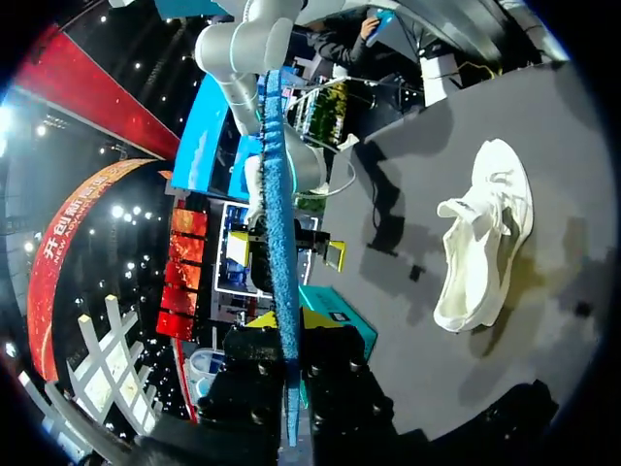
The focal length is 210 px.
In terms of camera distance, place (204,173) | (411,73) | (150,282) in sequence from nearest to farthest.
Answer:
1. (411,73)
2. (204,173)
3. (150,282)

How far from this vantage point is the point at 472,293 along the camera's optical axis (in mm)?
193

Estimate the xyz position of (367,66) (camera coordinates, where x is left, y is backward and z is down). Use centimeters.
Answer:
(-45.1, -106.2, -118.9)

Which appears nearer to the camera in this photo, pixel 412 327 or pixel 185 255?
pixel 412 327

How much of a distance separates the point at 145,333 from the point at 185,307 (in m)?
1.77

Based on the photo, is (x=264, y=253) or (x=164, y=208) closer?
(x=264, y=253)

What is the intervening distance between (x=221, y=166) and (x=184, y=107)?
3.49 m

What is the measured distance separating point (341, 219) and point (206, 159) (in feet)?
7.27

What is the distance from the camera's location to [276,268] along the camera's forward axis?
2.37 inches

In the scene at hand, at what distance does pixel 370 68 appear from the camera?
108.9cm

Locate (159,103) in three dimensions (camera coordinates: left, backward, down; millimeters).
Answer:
(3346, -3147, -2987)

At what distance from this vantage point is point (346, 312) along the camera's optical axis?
0.59 metres

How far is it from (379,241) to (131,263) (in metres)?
5.66

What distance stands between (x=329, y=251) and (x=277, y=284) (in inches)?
6.48

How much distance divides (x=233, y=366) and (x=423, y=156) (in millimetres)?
521

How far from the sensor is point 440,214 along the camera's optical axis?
0.19 metres

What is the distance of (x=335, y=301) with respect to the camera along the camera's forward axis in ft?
2.21

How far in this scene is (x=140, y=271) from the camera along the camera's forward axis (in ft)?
13.59

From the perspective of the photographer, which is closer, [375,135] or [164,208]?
[375,135]

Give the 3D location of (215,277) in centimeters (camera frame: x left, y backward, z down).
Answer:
(246.3, -527.2, 124.4)

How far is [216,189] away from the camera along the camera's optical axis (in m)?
2.56

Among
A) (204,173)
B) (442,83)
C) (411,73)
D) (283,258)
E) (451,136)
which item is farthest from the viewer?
(204,173)

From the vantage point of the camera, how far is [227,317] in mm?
5449
